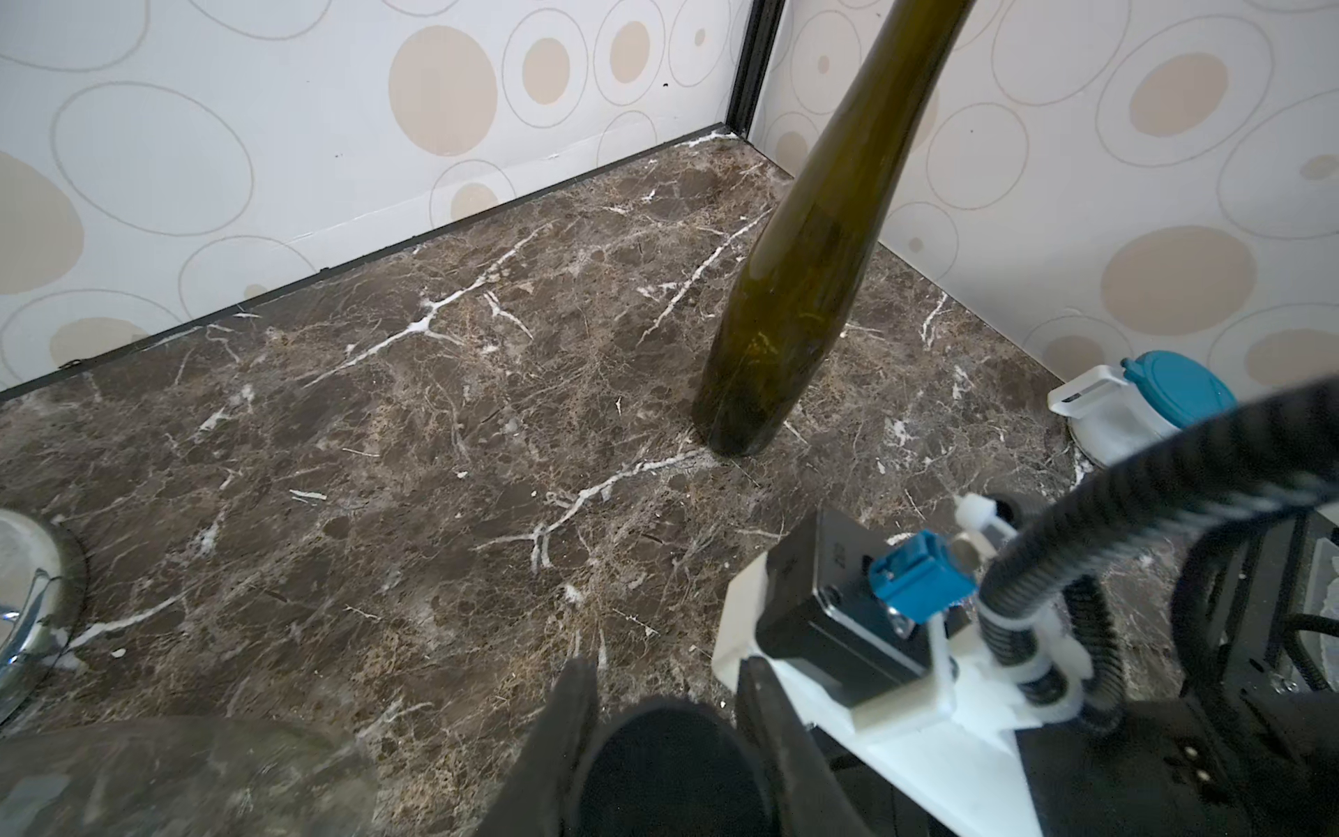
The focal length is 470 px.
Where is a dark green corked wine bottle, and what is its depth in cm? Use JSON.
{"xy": [792, 294], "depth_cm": 26.6}
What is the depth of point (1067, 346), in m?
0.549
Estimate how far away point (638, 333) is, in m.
0.455
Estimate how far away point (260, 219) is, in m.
0.410
